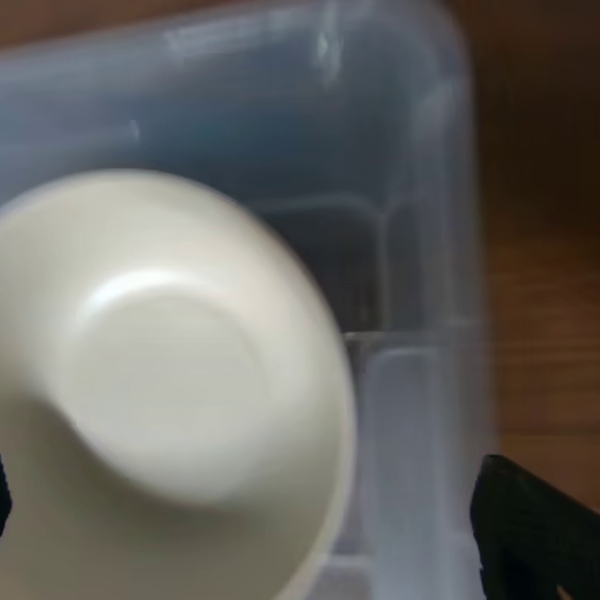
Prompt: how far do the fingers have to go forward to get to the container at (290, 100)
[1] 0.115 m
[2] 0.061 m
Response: 1

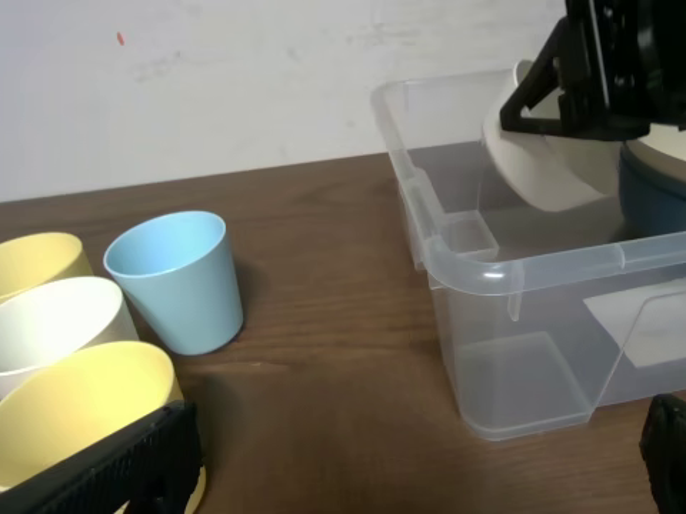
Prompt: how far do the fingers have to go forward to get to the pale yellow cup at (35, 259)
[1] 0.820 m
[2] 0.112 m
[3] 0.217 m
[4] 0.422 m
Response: 3

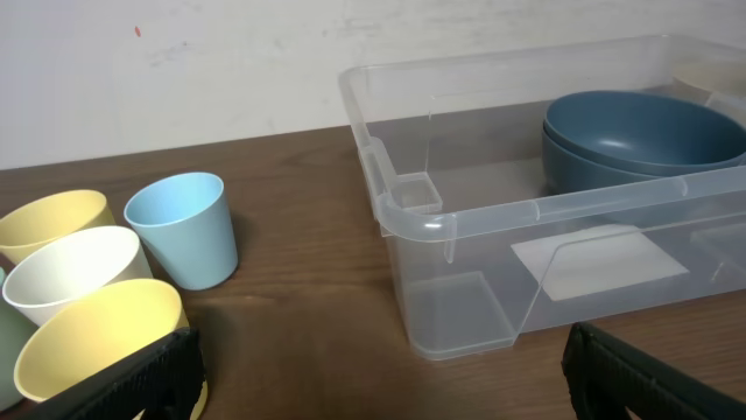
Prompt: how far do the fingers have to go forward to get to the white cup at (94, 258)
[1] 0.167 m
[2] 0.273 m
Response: 1

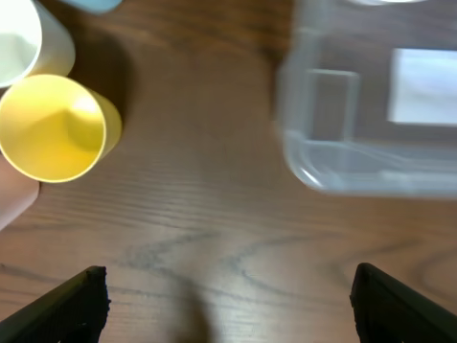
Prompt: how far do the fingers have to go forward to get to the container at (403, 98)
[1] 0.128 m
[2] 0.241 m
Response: 2

